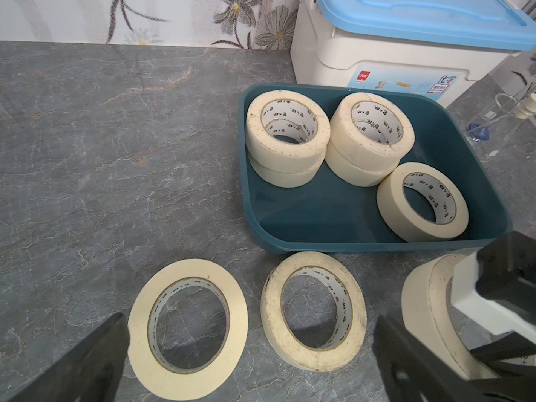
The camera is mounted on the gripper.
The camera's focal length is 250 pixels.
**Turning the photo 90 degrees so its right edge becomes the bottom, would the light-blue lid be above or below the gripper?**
below

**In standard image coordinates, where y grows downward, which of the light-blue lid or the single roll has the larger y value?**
the single roll

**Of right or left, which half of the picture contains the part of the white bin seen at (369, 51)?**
right

